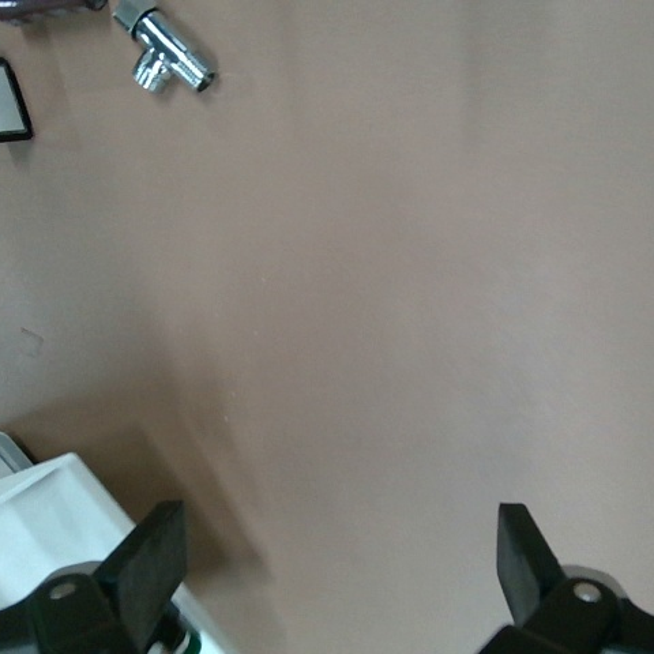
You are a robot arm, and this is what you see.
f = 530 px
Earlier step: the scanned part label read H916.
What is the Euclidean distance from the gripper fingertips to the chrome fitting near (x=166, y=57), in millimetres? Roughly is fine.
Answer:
275
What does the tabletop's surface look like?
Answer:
It is a mostly plain beige-brown surface with soft shadows and a faint small mark near the left edge.
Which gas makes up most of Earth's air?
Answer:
Nitrogen
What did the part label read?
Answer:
H916
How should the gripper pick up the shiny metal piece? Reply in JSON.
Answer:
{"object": "shiny metal piece", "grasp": "across its main body", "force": "firm but moderate", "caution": "smooth surface may slip"}
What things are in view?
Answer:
A shiny metal fitting, a white container, a black-rimmed object, a dark item at the top edge, and black gripper fingers
